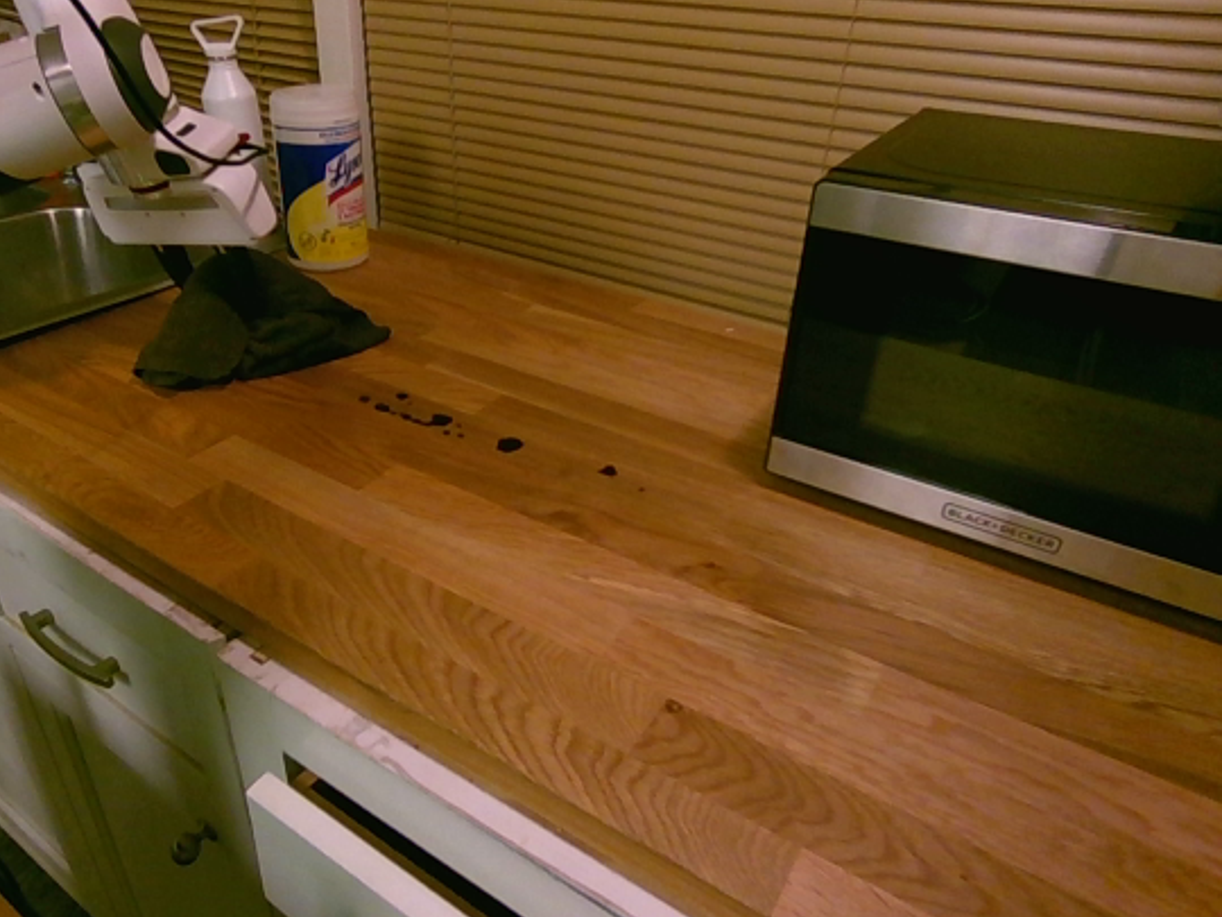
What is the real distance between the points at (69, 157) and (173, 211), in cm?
14.9
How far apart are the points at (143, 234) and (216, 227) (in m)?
0.099
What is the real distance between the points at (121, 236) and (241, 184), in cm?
17.6
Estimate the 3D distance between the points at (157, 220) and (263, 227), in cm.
11.5
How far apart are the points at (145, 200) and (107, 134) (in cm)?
16.6
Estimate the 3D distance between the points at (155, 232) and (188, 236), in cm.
4.2
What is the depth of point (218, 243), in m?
0.837
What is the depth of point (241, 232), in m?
0.811
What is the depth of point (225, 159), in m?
0.784
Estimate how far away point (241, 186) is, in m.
0.792
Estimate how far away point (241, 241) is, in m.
0.821
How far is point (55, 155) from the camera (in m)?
0.677
